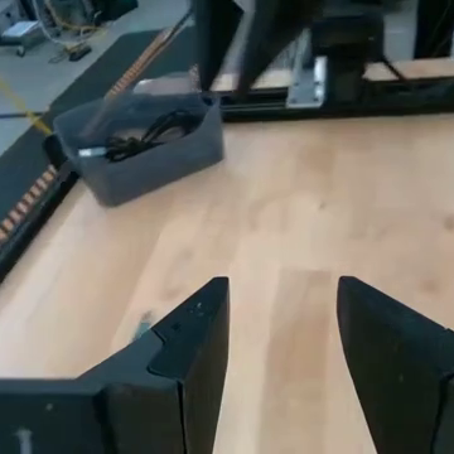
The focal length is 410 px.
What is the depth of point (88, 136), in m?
0.538
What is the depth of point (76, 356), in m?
0.362
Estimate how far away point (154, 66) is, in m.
3.033
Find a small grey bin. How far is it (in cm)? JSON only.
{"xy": [122, 180], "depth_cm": 49.1}
